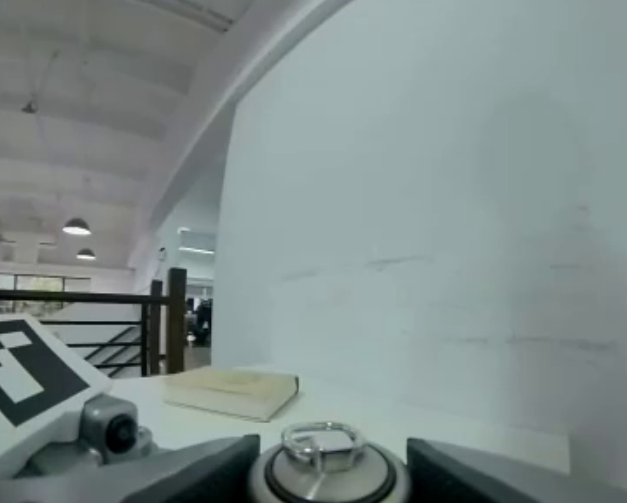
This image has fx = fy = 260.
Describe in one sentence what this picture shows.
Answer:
A wrist or gripper camera looks out over a white table against a scuffed wall, with a black-and-white marker on the left and a railing and hanging lamps in the background of an indoor space.
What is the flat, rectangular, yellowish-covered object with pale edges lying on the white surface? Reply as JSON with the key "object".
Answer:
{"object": "book"}
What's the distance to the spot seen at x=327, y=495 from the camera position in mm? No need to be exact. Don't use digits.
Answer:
Fifty-nine millimetres.
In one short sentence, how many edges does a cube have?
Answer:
A cube has twelve edges.
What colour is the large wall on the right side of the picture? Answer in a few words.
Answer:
White or pale grey
